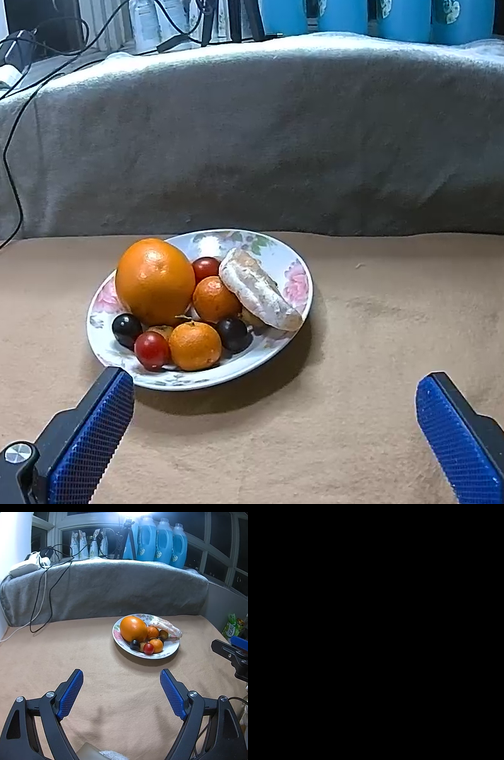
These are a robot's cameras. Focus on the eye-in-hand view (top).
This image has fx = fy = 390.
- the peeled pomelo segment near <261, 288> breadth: 2.6 centimetres.
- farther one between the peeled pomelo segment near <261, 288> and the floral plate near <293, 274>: The floral plate.
